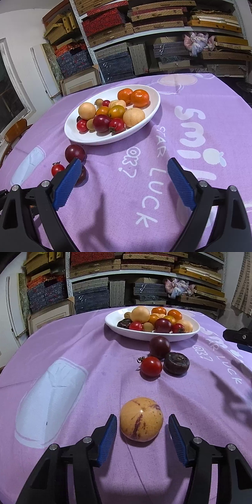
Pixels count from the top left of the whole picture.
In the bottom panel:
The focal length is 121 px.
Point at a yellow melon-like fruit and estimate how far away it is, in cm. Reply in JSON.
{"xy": [141, 422], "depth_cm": 9.8}
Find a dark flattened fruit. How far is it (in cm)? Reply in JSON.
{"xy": [176, 363], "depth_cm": 17.3}
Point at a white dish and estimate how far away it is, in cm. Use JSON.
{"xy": [152, 335], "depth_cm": 20.8}
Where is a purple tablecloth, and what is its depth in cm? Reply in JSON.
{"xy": [103, 374], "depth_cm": 18.1}
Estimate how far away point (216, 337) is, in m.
0.319
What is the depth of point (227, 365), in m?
0.216
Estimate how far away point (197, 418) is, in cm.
13.4
